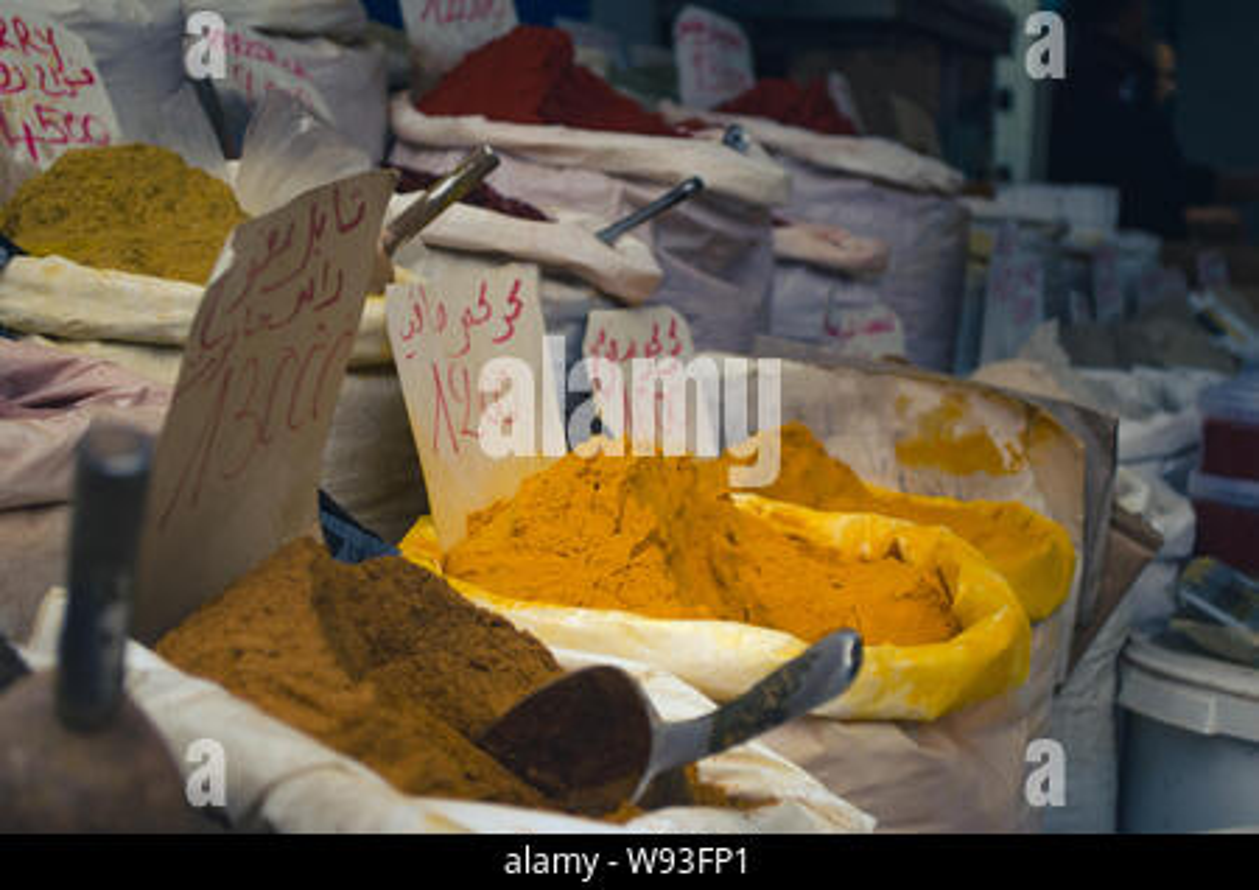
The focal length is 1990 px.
the paper price tag seen at <258, 396> overall length: 28 centimetres
depth to the paper price tag seen at <258, 396>: 112 centimetres
the white sack seen at <370, 801> distance from viewpoint: 87 centimetres
